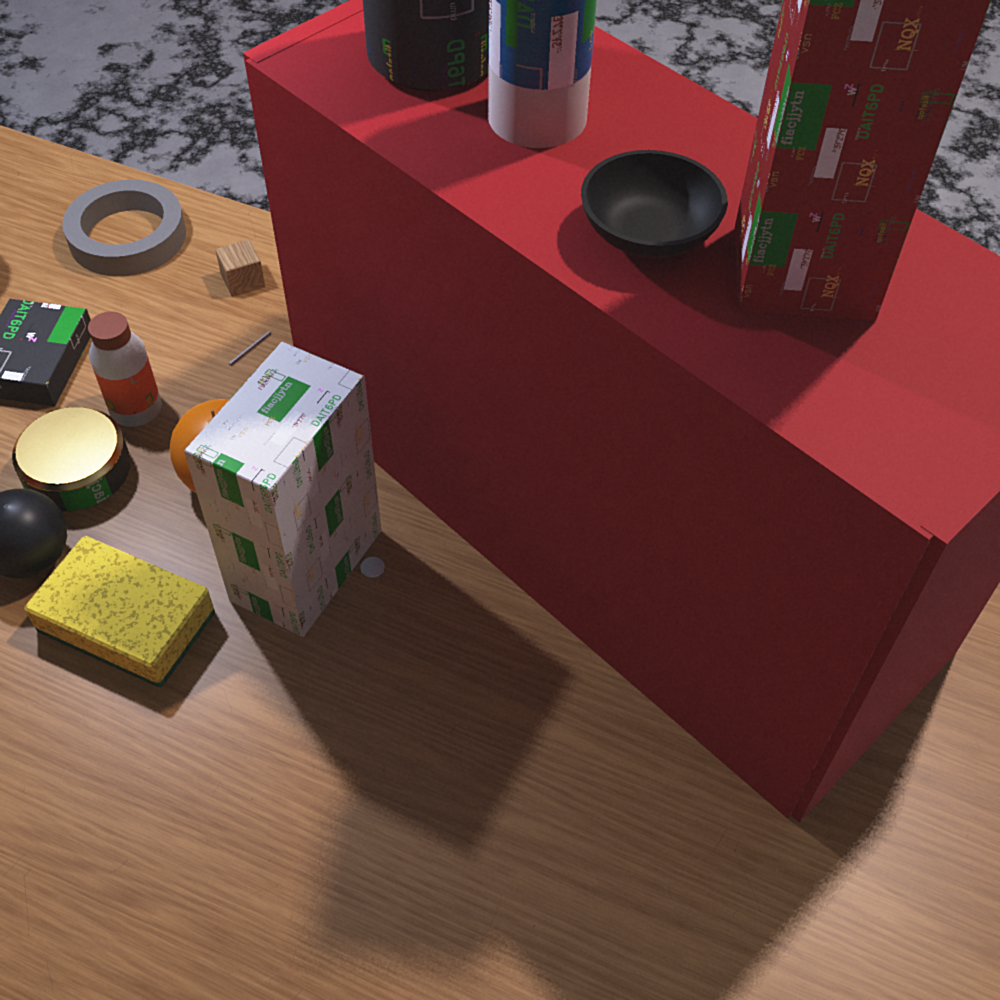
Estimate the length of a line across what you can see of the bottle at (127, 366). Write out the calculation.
Actual size: about 4.3 cm
Edge pixels: (96, 378), (148, 359)
Apparent size = sqrt((148 - 96)^2 + (378 - 359)^2) = 55 px
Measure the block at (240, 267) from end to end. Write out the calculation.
Actual size: about 4.3 cm
Edge pixels: (234, 244), (247, 291)
Apparent size = sqrt((247 - 234)^2 + (291 - 244)^2) = 49 px
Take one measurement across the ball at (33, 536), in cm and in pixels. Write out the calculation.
Actual size: about 6.2 cm
Edge pixels: (33, 490), (33, 575)
Apparent size = 575 - 490 = 85 px
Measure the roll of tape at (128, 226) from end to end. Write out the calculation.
Actual size: about 10.6 cm
Edge pixels: (67, 242), (181, 213)
Apparent size = sqrt((181 - 67)^2 + (242 - 213)^2) = 118 px
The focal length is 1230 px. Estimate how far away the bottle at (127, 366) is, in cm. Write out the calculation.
Distance from the camera = focal length * actual size / apparent size = 1230 * 4.3 / 55 = 96.2 cm
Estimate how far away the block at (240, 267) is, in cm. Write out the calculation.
Distance from the camera = focal length * actual size / apparent size = 1230 * 4.3 / 49 = 107.9 cm
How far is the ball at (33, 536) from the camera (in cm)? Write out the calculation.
Distance from the camera = focal length * actual size / apparent size = 1230 * 6.2 / 85 = 89.7 cm
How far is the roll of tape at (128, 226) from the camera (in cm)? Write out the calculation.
Distance from the camera = focal length * actual size / apparent size = 1230 * 10.6 / 118 = 110.5 cm
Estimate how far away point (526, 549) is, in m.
0.883
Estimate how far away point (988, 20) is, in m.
2.545
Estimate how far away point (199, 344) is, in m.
1.077
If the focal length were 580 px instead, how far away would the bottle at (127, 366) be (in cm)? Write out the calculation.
Distance from the camera = focal length * actual size / apparent size = 580 * 4.3 / 55 = 45.3 cm
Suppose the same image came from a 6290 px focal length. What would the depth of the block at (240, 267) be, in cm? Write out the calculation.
Distance from the camera = focal length * actual size / apparent size = 6290 * 4.3 / 49 = 552.0 cm
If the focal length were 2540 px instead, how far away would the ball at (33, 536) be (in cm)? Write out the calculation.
Distance from the camera = focal length * actual size / apparent size = 2540 * 6.2 / 85 = 185.3 cm
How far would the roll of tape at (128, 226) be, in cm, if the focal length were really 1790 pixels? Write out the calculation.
Distance from the camera = focal length * actual size / apparent size = 1790 * 10.6 / 118 = 160.8 cm
